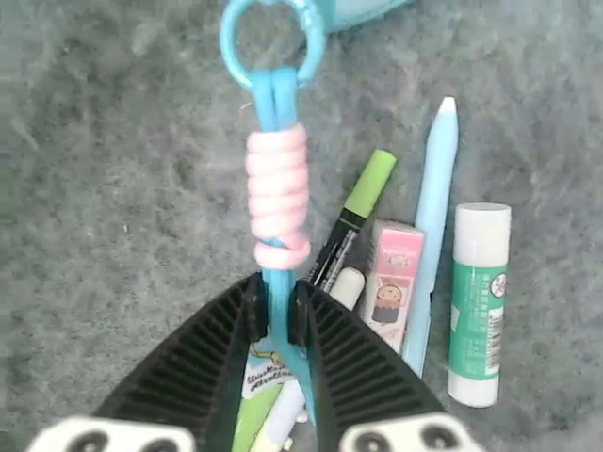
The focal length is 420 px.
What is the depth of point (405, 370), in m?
0.093
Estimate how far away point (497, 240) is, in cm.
16.0
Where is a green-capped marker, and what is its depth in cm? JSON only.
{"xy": [354, 216], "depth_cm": 16.1}
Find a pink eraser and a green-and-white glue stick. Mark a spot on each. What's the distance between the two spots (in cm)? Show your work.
Pink eraser: pixel (391, 282), depth ≈ 16.0 cm
Green-and-white glue stick: pixel (479, 302), depth ≈ 16.5 cm
Offset in the image plane ≈ 3.6 cm
Depth offset = 16.5 - 16.0 = 0.5 cm
Total distance = √(offset in the image plane² + depth offset²) = √(3.6² + 0.5²) = 3.6 cm
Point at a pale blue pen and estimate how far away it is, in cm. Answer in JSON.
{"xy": [430, 236], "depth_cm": 16.4}
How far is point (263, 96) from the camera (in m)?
0.105
